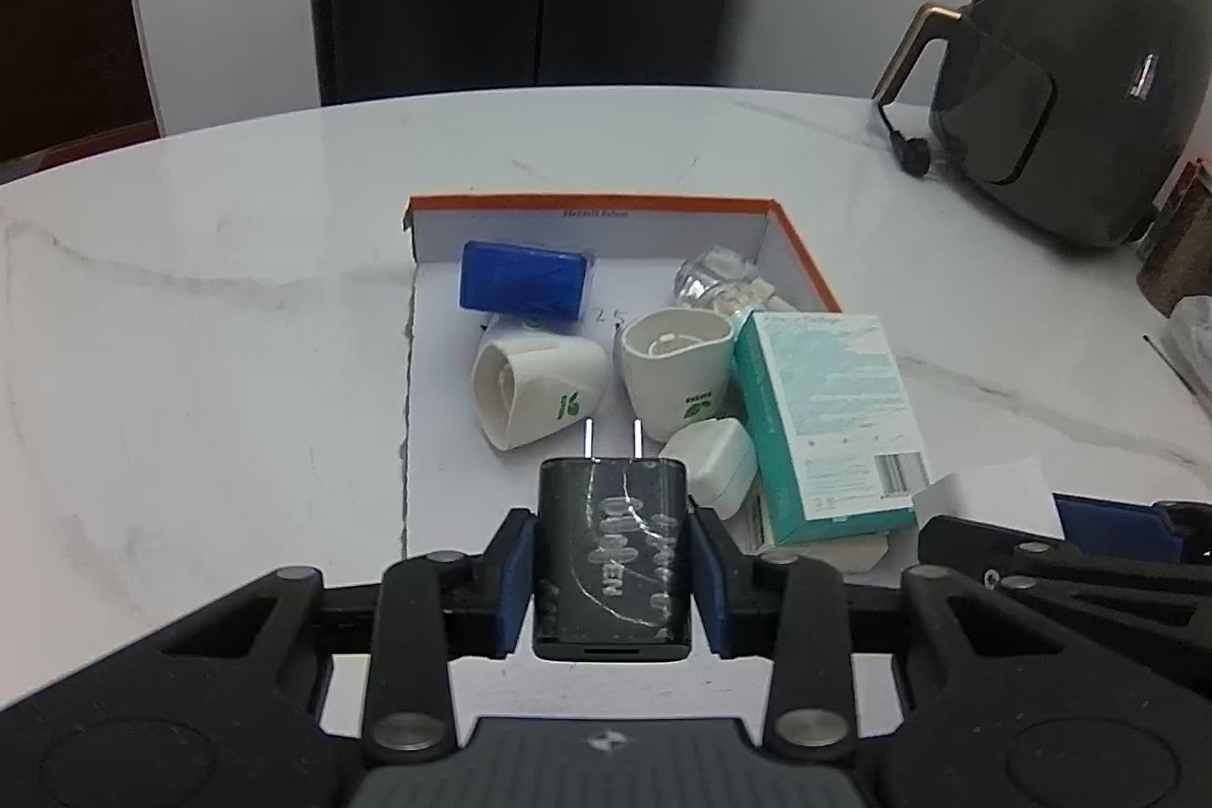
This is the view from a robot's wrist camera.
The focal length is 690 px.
From the dark air fryer at (1075,84), the spot where the blue case at (526,279) is lies, in the camera's frame, 42.9 cm to the left, 19.9 cm down and 12.8 cm back.
The teal bandage box at (832,420) lies, in relation to the blue case at (526,279), on the right side of it in the image.
For it to be horizontally centred in the picture, the orange-rimmed shallow box at (800,259) would have to travel to the left.
The horizontal direction the orange-rimmed shallow box at (800,259) must move in the image to reach the black plug adapter is left.
Judged by distance to the camera, the dark air fryer versus the small white charger is farther.
The black plug adapter is the target; the vertical direction the dark air fryer needs to travel in the image is down.
direction to move the small white charger to reach the blue case at (526,279), left or right: left
